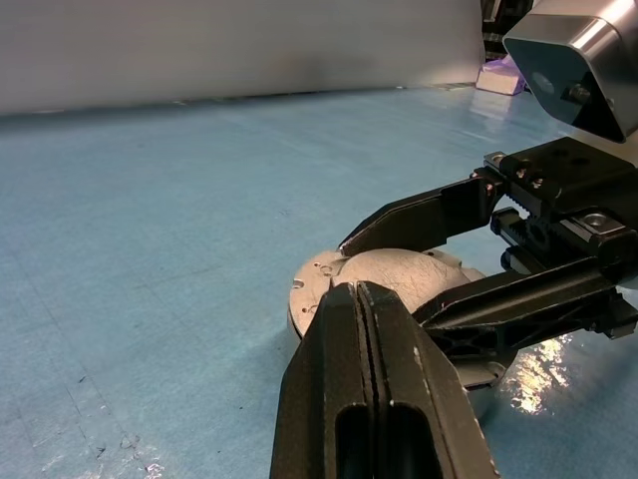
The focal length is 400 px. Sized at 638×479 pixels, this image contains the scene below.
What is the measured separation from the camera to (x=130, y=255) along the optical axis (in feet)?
0.766

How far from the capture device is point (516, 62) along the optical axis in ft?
0.439

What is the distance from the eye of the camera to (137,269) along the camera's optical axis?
0.222 metres

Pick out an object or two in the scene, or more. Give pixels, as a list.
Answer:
- motor housing [310,300]

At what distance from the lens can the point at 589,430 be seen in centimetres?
16.2

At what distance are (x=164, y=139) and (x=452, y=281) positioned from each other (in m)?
0.346

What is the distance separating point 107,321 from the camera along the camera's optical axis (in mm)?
186

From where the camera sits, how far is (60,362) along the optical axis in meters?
0.164

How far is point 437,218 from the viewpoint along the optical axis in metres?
0.172

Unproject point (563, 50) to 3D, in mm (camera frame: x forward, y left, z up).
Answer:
(107, -68, 53)

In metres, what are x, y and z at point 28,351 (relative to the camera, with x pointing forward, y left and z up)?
(0.167, 0.125, -0.047)

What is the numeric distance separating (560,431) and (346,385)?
0.146 m

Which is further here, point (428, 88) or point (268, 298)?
point (428, 88)

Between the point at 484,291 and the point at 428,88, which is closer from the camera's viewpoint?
the point at 484,291

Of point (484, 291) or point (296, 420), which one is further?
point (484, 291)

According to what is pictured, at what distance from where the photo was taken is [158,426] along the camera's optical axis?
0.145m

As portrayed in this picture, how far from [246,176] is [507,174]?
9.21 inches
